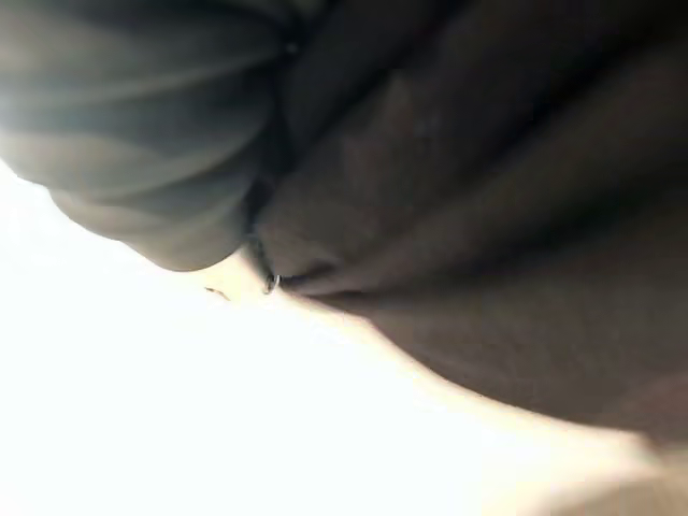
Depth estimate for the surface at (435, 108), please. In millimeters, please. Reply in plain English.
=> Along the camera's viewing axis, the surface at (435, 108) is 100mm out.
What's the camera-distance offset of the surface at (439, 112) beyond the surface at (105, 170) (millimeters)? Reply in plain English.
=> Behind the surface at (105, 170), at a greater camera distance, sits the surface at (439, 112), by 29mm.
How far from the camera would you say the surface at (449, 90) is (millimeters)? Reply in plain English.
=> The surface at (449, 90) is at a depth of 97mm.
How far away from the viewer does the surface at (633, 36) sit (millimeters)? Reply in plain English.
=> From where the picture was taken, the surface at (633, 36) is about 75mm away.
